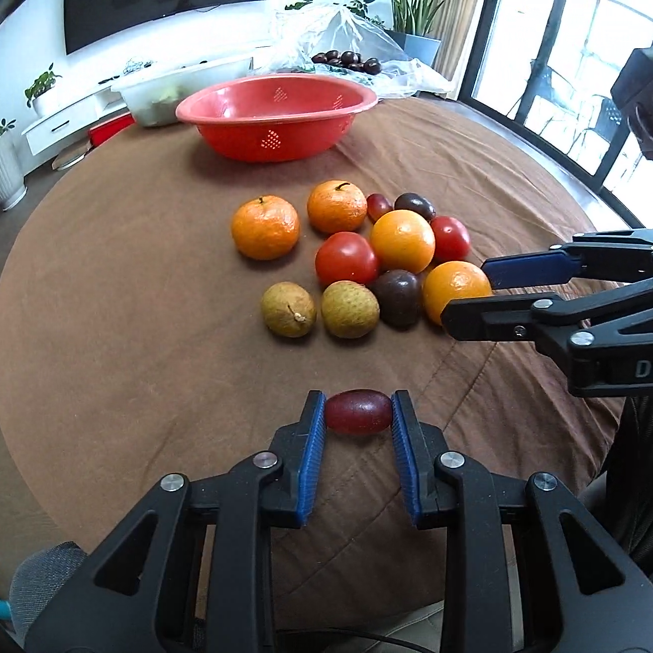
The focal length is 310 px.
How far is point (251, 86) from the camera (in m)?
0.275
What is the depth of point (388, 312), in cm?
15.8
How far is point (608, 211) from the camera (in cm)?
146.6
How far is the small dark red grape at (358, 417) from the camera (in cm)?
12.1
